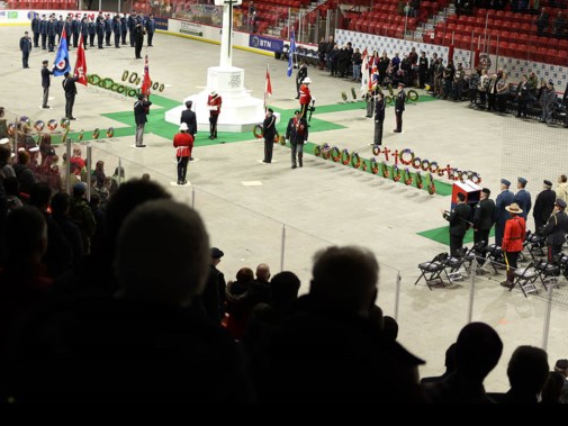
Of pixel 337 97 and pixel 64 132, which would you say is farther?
pixel 337 97

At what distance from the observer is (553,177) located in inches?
834

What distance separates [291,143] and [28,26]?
75.3 ft

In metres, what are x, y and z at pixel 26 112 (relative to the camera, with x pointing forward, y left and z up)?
(24.72, 6.01, 2.33)

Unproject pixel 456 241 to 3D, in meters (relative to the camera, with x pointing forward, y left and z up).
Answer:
(15.24, -2.44, -0.40)

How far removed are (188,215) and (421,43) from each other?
3036 centimetres

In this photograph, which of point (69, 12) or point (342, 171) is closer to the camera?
point (342, 171)

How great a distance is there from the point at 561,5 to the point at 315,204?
15.0 metres

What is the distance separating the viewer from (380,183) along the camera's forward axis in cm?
1990

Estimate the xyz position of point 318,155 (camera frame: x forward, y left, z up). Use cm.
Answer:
(2153, -70, 116)

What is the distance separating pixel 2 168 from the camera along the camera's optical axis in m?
12.1

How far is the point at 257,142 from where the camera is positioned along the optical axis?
75.3 ft

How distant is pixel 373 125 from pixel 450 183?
210 inches

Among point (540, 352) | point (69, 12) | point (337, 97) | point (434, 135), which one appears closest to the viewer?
point (540, 352)

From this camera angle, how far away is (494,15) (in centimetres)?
3119

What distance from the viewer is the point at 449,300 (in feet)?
44.4

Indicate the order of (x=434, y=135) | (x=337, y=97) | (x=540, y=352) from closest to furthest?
(x=540, y=352), (x=434, y=135), (x=337, y=97)

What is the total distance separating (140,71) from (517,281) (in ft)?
61.9

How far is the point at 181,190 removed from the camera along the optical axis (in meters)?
18.3

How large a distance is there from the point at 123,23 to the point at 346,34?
25.5 ft

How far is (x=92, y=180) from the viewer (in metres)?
14.3

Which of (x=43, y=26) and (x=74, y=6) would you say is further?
(x=74, y=6)

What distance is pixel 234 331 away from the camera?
8477mm
